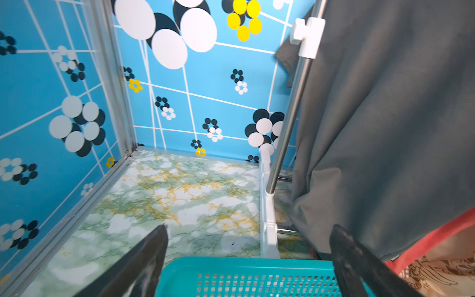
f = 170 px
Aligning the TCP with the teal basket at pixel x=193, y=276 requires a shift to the left.
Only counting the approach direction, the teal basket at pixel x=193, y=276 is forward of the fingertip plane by 7.0 centimetres.
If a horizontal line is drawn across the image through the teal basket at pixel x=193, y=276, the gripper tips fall above it.
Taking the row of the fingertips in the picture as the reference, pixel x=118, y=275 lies below it.
